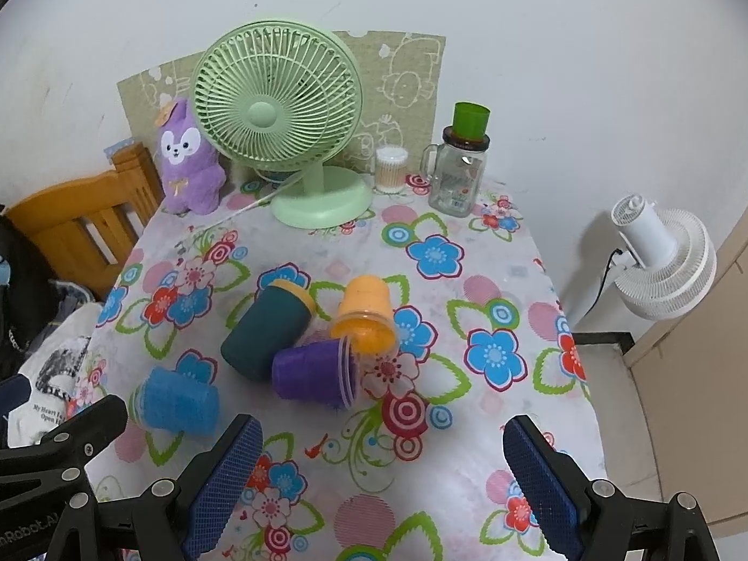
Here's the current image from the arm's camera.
To blur out the purple plush toy at (191,175) for privacy, which half of the image should I blur, left or right?
A. left
B. right
A
If a laser pointer held at the purple plush toy at (191,175) put its dot on the orange cup at (364,316), in which direction across the image was it shining, left or right?
A. left
B. right
B
